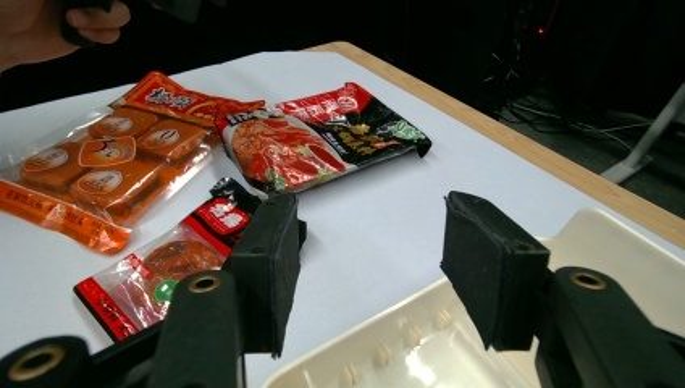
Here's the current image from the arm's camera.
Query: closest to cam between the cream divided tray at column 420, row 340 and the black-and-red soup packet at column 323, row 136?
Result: I'd say the cream divided tray.
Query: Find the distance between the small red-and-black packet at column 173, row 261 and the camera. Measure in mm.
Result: Depth: 267 millimetres.
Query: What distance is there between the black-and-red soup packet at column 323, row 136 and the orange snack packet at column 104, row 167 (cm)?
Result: Around 22.0 centimetres.
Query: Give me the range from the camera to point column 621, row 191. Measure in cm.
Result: It's 39.1 centimetres away.
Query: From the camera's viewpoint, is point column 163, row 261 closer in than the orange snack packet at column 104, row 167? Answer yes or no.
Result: Yes.
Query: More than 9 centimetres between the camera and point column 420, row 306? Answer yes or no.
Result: Yes.
